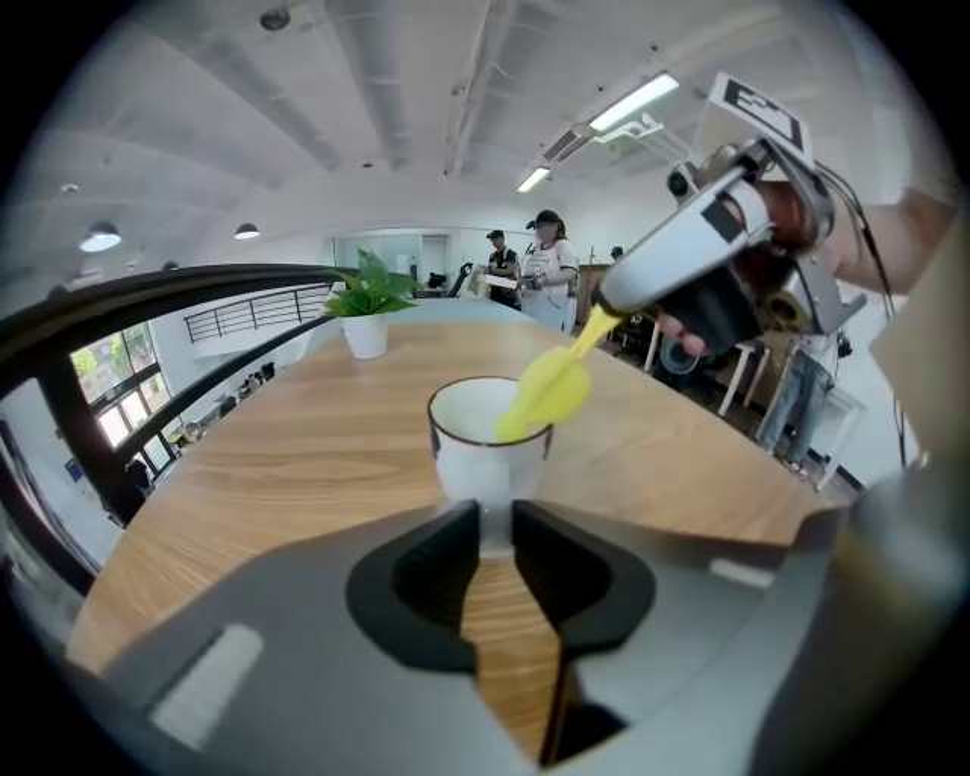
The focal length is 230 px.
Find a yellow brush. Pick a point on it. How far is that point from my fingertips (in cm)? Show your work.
Where the fingertips would meet: pixel (507, 492), depth ≈ 11.0 cm
Yellow brush: pixel (553, 387), depth ≈ 11.2 cm
Forward = object depth − fingertip depth = 11.2 − 11.0 = 0.2 cm
Right of the fingertips ≈ 2.3 cm
Down from the fingertips ≈ -5.3 cm
Straight-line distance = √(forward² + right² + down²) = √(0.2² + 2.3² + (-5.3)²) = 5.8 cm
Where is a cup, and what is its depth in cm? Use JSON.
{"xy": [487, 470], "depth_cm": 11.8}
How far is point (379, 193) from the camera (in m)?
3.93
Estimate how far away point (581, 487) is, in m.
0.20
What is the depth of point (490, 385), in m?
0.16
